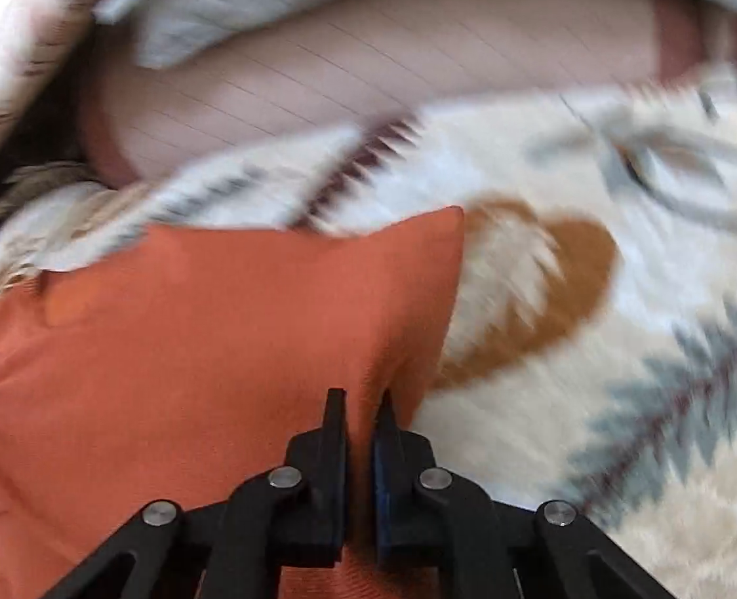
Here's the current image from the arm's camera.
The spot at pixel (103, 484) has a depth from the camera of 16.0 cm.
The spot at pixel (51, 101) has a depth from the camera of 36.3 cm.
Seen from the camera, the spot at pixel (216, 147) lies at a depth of 40.3 cm.
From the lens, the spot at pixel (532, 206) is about 23.6 cm away.
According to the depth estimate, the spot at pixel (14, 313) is 27.1 cm from the camera.
